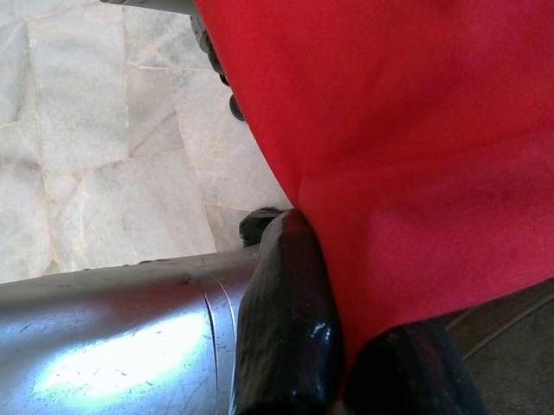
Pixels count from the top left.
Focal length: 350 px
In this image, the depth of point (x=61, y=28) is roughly 33.7 inches.
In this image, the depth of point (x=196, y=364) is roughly 5.6 inches.
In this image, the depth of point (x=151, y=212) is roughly 30.9 inches.
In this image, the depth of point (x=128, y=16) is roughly 32.1 inches.
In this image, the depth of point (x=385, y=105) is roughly 3.0 inches.
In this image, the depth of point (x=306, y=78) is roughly 3.5 inches.
